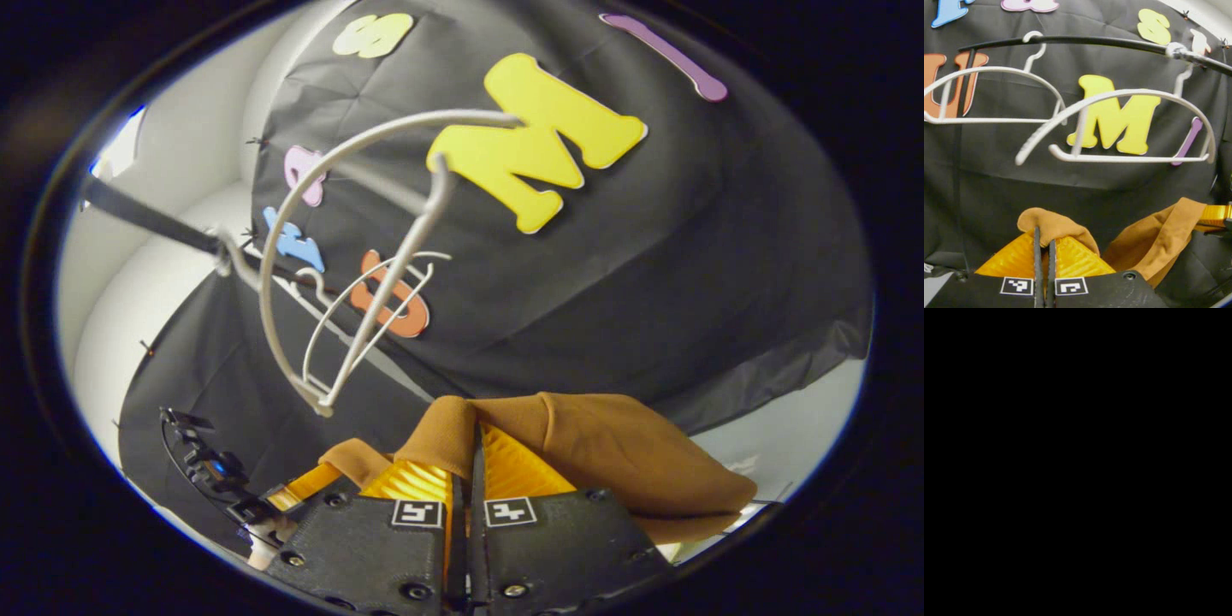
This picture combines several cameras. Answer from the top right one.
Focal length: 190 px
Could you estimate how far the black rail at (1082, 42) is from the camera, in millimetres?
~219 millimetres
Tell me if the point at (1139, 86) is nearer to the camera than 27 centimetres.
no
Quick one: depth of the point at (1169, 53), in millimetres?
~188 millimetres
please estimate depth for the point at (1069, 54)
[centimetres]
~53.7 centimetres
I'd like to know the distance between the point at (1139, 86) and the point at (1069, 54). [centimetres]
~29.5 centimetres
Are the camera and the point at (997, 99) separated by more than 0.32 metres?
yes
